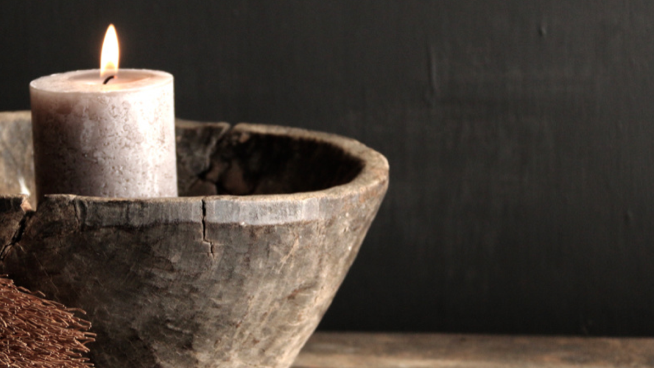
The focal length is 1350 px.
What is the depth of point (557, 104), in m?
0.86
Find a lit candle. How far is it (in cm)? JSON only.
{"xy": [105, 131], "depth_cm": 64.8}
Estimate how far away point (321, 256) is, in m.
0.61
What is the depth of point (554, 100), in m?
0.86
